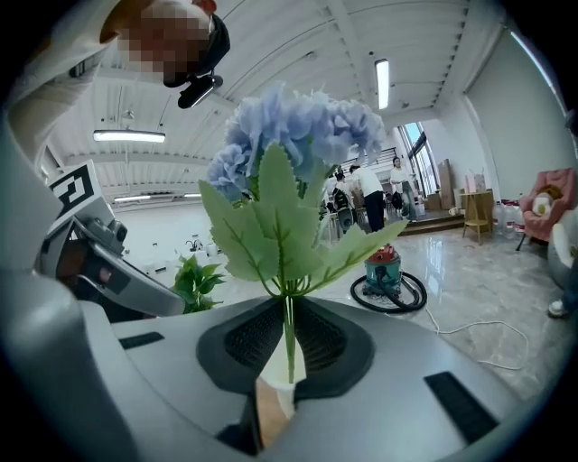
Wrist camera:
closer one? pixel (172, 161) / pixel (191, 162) pixel (172, 161)
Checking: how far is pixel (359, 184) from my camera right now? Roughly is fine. ~2.3m
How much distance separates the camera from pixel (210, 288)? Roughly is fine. ~0.4m
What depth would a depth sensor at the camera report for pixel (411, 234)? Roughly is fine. ~2.2m
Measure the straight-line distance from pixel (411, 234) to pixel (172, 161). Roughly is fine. ~5.4m
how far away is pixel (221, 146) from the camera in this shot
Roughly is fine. ~2.8m
